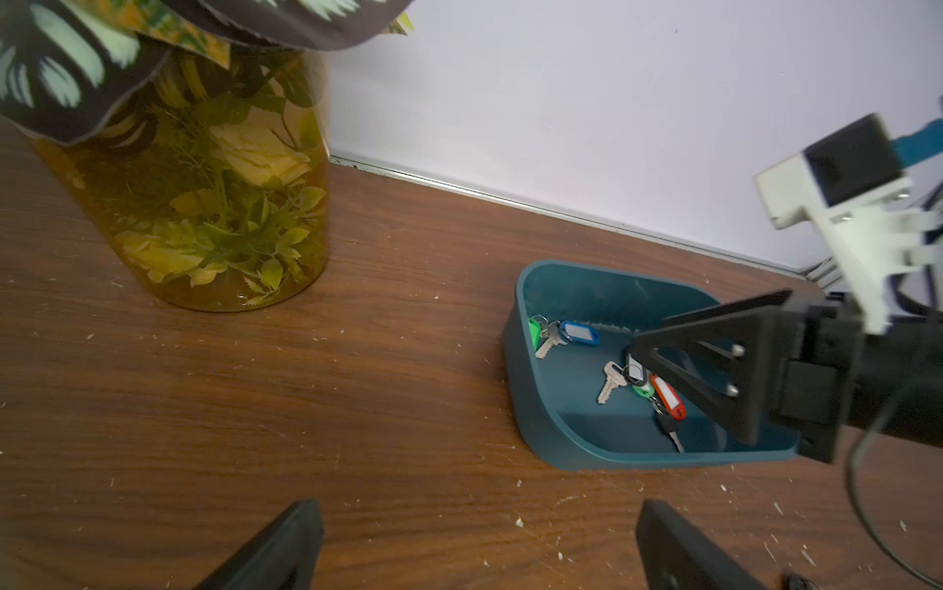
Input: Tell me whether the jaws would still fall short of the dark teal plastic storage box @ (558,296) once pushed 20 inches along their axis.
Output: no
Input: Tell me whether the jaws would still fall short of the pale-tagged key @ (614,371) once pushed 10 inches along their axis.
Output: no
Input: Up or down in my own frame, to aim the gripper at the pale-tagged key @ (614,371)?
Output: down
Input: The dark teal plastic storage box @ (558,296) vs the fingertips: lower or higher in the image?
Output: higher
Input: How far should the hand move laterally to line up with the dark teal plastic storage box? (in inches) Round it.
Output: 3 inches right
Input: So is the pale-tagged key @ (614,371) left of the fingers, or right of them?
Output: right
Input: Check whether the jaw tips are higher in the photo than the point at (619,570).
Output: yes
